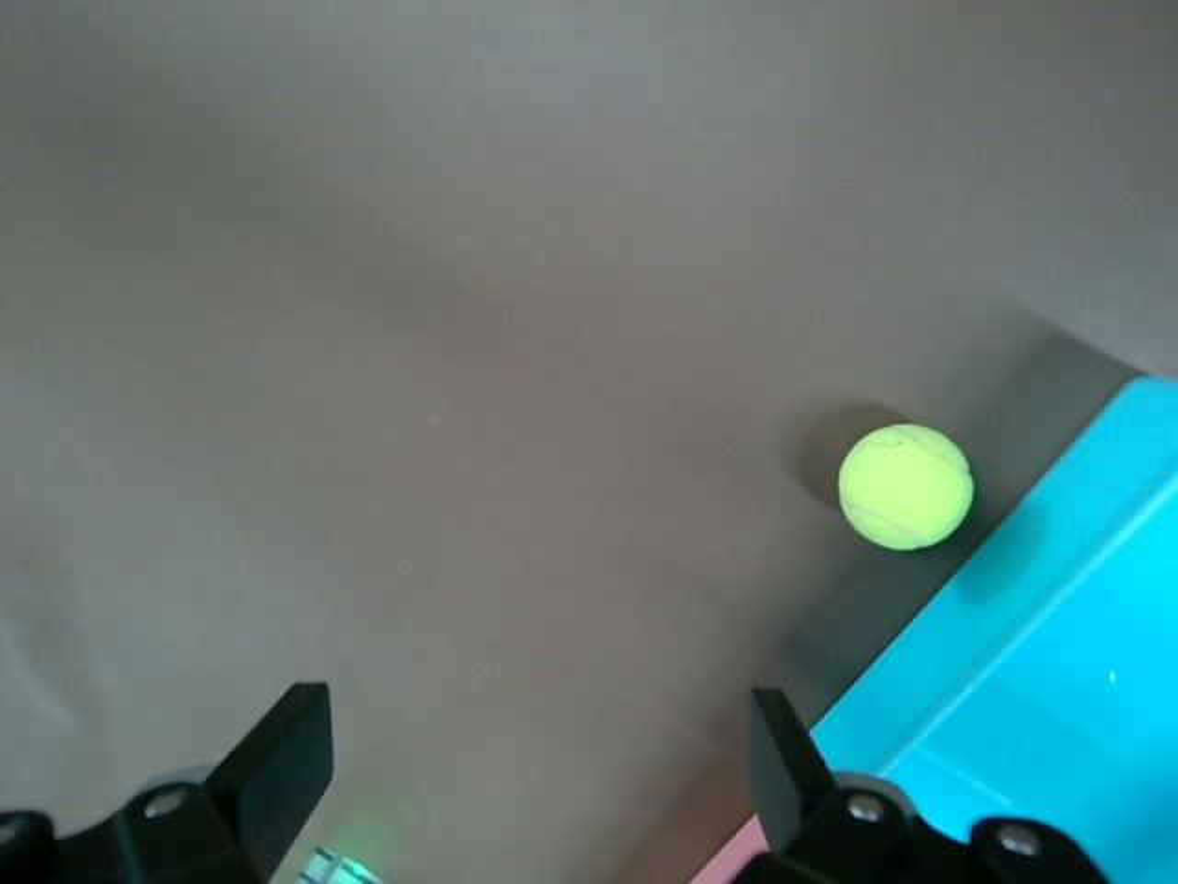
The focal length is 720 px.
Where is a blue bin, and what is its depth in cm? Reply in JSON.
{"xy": [1066, 643], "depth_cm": 42.3}
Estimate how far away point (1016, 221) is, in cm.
36.3
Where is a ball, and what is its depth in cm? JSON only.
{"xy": [908, 488], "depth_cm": 36.6}
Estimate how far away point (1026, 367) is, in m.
0.382
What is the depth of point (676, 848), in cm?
52.7
